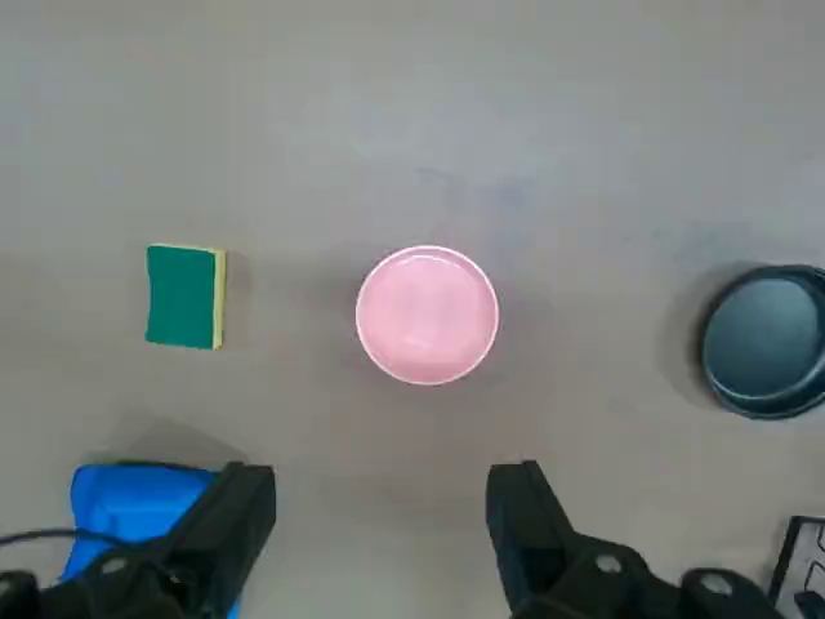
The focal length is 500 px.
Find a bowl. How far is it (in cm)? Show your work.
Position in the image: (428, 315)
Opposite edges: (376, 265), (476, 365)
Size in pixels = sqrt((476 - 376)^2 + (365 - 265)^2) = 141 px
True size: about 13.6 cm
Distance from the camera = focal length * true size / size in pixels = 500 * 13.6 / 141 = 48.2 cm
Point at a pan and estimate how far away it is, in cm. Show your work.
Position in the image: (767, 342)
Opposite edges: (761, 267), (761, 419)
Size in pixels = 419 - 267 = 152 px
True size: about 16.2 cm
Distance from the camera = focal length * true size / size in pixels = 500 * 16.2 / 152 = 53.3 cm
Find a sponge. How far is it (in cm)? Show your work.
Position in the image: (184, 298)
Opposite edges: (185, 246), (185, 347)
Size in pixels = 347 - 246 = 101 px
True size: about 10.3 cm
Distance from the camera = focal length * true size / size in pixels = 500 * 10.3 / 101 = 51.0 cm
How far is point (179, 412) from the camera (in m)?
0.552
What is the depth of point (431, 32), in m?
0.470
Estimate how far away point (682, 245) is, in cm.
51.1
